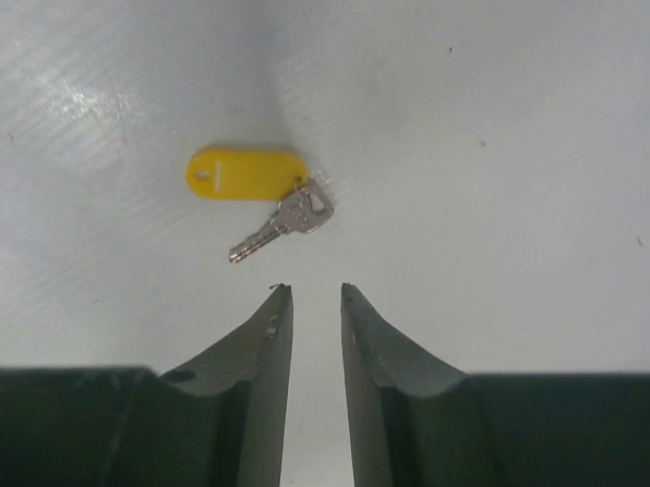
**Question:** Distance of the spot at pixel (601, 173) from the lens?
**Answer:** 0.229 m.

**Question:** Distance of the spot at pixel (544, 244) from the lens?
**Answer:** 0.251 m.

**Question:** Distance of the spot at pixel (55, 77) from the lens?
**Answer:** 0.135 m.

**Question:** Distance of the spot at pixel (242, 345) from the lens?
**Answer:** 0.091 m.

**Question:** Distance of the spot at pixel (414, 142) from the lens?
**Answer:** 0.186 m.

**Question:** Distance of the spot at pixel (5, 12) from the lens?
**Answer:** 0.122 m.

